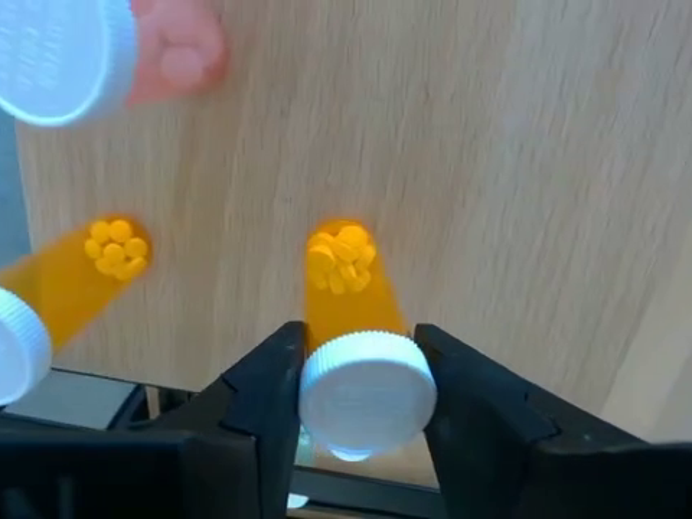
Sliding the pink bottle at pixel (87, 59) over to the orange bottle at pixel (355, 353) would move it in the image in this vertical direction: down.
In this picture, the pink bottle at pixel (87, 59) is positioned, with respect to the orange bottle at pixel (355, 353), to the left.
